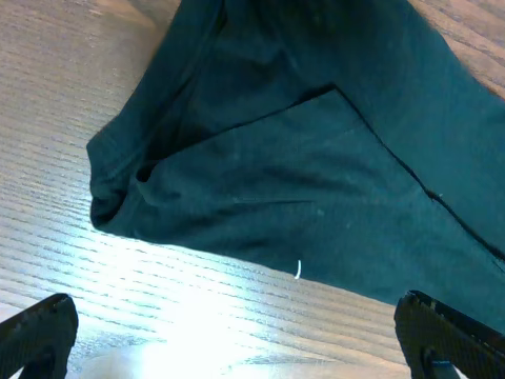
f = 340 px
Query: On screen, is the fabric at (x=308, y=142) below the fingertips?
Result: no
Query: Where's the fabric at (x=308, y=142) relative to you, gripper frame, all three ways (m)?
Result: right by 0.044 m; up by 0.007 m; forward by 0.127 m
